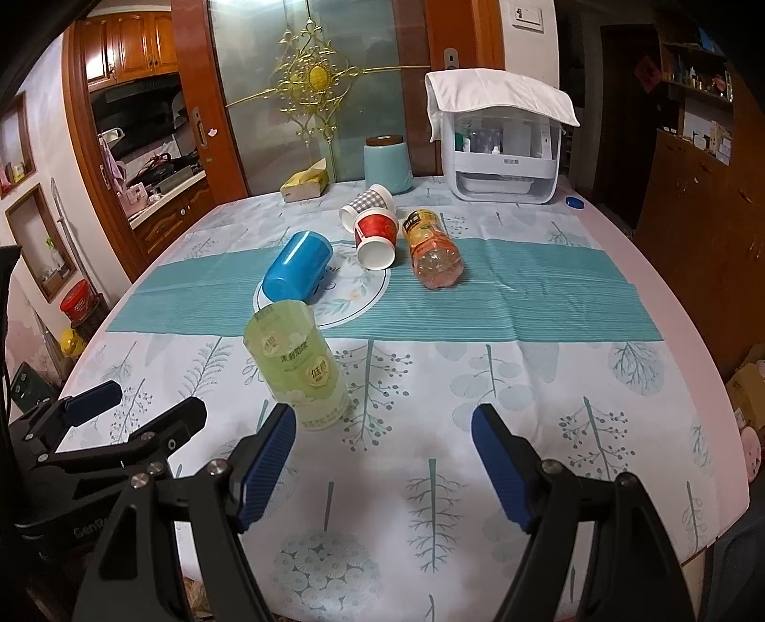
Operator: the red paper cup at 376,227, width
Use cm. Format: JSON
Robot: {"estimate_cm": 5.7}
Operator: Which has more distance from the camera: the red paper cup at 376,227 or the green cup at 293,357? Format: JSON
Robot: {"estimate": "red paper cup"}
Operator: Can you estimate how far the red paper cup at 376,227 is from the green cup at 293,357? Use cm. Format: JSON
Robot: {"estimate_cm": 26.4}
